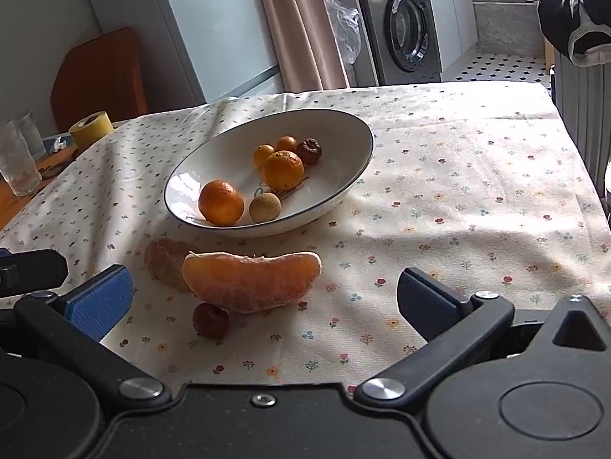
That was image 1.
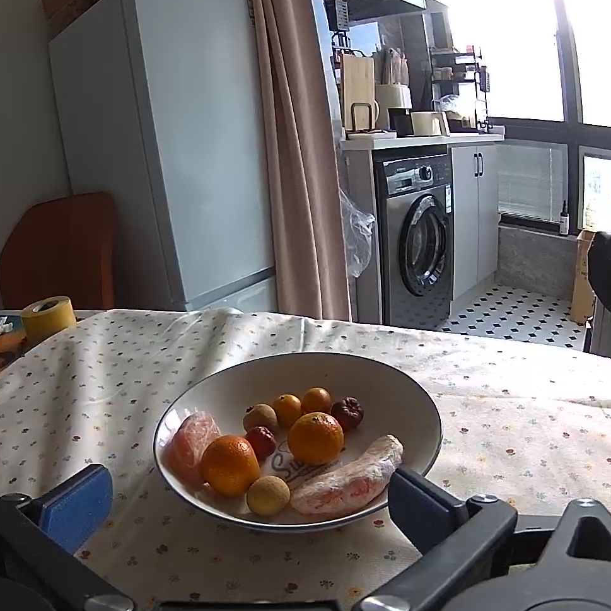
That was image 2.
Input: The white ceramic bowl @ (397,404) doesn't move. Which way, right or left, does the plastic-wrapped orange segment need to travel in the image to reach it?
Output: right
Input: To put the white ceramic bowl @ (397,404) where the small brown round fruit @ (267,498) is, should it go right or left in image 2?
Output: left
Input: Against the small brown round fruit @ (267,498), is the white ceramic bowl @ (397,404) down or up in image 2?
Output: up
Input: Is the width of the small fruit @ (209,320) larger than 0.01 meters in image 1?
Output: yes
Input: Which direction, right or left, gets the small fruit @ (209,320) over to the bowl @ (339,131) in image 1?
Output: right
